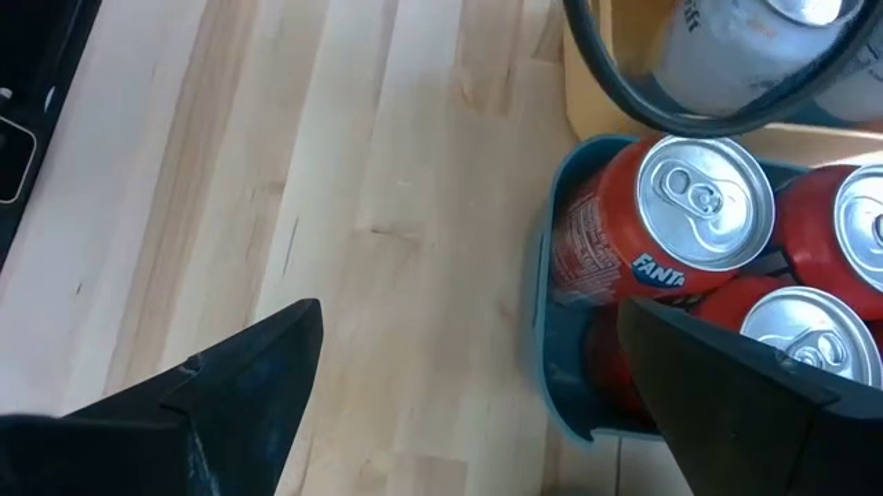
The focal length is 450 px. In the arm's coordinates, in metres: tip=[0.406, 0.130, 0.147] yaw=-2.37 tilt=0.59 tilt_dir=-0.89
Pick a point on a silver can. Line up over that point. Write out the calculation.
Silver can: pixel (740, 43)
Going straight down, the gripper lands at: (443, 339)
Error right in the image ≈ 0.133 m
Error up in the image ≈ 0.133 m
Image right, in the arm's axes = (cos(yaw), sin(yaw)) = (cos(-2.37), sin(-2.37)) = (-0.717, -0.697)
Image up, in the arm's axes = (-sin(yaw), cos(yaw)) = (0.697, -0.717)
Move = error right × image right + error up × image up = 0.133 × (-0.717, -0.697) + 0.133 × (0.697, -0.717) = (-0.003, -0.188) m
Goal = tip + move = (0.406, 0.130) + (-0.003, -0.188) = (0.403, -0.058) m
Length of the move = √((-0.003)² + (-0.188)²) = 0.188 m
Lined up before the move (within 0.02 m)? 0.188 ≥ 0.02, so no
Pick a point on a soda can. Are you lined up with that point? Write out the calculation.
Soda can: pixel (664, 225)
Going straight down, the gripper lands at: (443, 339)
Error right in the image ≈ 0.072 m
Error up in the image ≈ 0.037 m
Image right, in the arm's axes = (cos(yaw), sin(yaw)) = (cos(-2.37), sin(-2.37)) = (-0.717, -0.697)
Image up, in the arm's axes = (-sin(yaw), cos(yaw)) = (0.697, -0.717)
Move = error right × image right + error up × image up = 0.072 × (-0.717, -0.697) + 0.037 × (0.697, -0.717) = (-0.026, -0.077) m
Goal = tip + move = (0.406, 0.130) + (-0.026, -0.077) = (0.380, 0.053) m
Length of the move = √((-0.026)² + (-0.077)²) = 0.081 m
Lined up (within 0.02 m)? 0.081 ≥ 0.02, so no
